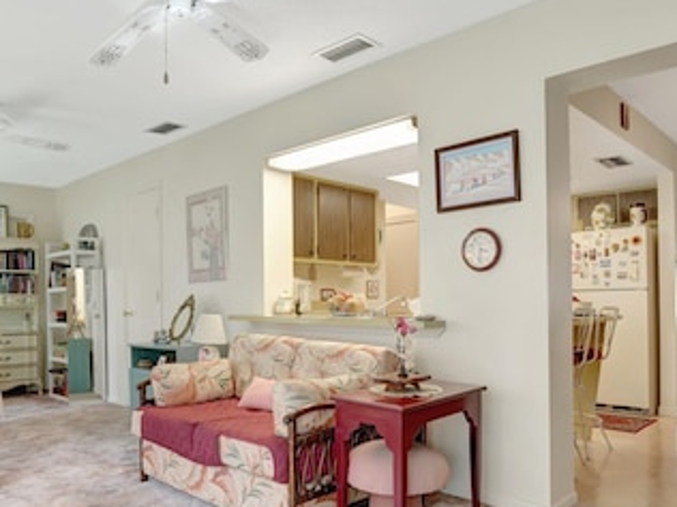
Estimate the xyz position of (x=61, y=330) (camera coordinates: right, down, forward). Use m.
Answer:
(-3.22, 0.91, 6.71)

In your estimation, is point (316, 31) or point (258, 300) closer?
point (316, 31)

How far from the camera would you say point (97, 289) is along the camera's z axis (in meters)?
6.33

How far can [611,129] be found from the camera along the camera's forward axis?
13.2ft

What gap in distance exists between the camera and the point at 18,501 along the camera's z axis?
10.2ft

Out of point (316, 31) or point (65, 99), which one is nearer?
point (316, 31)

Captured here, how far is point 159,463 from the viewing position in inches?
131

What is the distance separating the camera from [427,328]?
3.22 m

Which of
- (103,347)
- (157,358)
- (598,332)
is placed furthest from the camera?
(103,347)

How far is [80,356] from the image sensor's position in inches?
249

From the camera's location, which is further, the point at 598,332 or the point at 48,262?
the point at 48,262

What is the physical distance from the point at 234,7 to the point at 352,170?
2.10m

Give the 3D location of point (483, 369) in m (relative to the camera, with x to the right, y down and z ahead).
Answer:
(0.77, 0.62, 3.05)

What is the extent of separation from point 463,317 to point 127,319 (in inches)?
159

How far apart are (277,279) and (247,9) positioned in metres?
2.00

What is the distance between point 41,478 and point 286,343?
1.72m

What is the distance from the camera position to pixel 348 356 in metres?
3.34

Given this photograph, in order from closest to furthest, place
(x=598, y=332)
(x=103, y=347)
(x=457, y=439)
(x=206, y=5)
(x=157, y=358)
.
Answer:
(x=206, y=5) < (x=457, y=439) < (x=598, y=332) < (x=157, y=358) < (x=103, y=347)

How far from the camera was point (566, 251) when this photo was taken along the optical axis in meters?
3.03

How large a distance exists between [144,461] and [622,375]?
4.23 meters

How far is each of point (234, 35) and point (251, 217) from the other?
1946 mm

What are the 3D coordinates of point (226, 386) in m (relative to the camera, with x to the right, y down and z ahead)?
(-0.74, 0.88, 3.74)

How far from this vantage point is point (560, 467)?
2850mm
